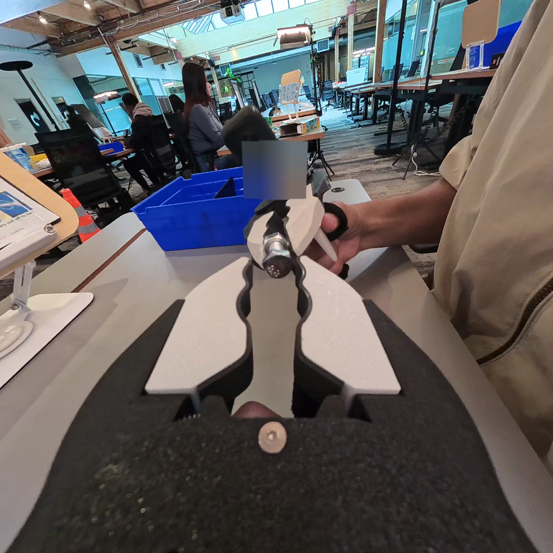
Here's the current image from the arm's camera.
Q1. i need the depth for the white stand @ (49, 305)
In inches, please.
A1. 16.1 inches

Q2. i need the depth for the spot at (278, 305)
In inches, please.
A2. 12.5 inches

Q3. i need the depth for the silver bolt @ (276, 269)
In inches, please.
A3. 5.4 inches

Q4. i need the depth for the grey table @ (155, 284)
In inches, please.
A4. 16.1 inches

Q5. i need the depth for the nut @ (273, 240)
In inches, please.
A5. 5.9 inches

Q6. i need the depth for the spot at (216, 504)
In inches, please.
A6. 1.6 inches

